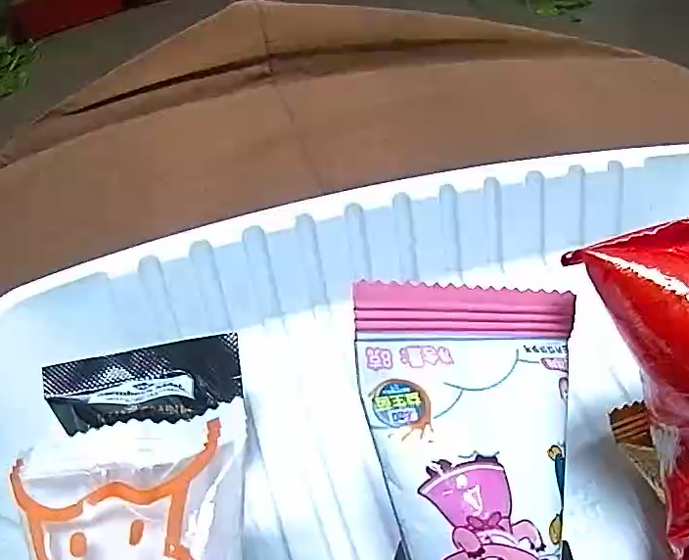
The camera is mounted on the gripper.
How far away does the surface at column 572, row 461 sit from the point where this was shot? In metres, please. Reply in plain English.

0.149 metres, roughly.

Work out how far the surface at column 152, row 3 is from the camera's viewpoint. In metres, please. Reply in plain English.

I'd say 1.610 metres.

What is the depth value of the surface at column 408, row 243? In metres, please. Reply in plain English.

0.183 metres from the camera.

How far does the camera sit from the surface at column 443, row 491? In metres, please. Reply in plain English.

Looks like 0.092 metres.

Depth to the surface at column 157, row 389, please. In metres, please. Reply in plain English.

0.139 metres.

Which is more close to camera, the surface at column 644, row 10 or the surface at column 242, row 138? Reply in plain English.

That's the surface at column 242, row 138.

Between the surface at column 157, row 389 and the surface at column 572, row 461, what's the distance? In metres, please. Reply in plain English.

That's roughly 0.109 metres.

